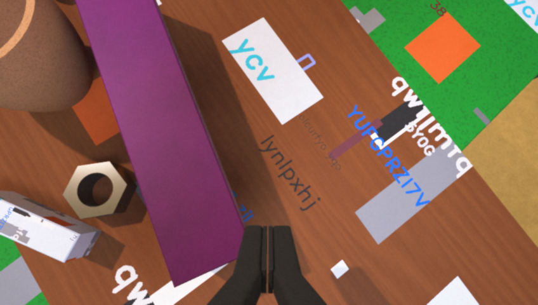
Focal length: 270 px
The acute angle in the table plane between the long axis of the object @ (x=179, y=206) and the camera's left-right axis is 67 degrees.
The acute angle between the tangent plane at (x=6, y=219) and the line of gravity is 90 degrees.
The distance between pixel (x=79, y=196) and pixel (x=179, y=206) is 0.096m.
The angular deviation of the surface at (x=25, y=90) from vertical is 4 degrees.
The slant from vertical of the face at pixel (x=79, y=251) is 0 degrees.
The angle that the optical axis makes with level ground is 78 degrees.
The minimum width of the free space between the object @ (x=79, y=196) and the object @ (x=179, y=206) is 0.022m.
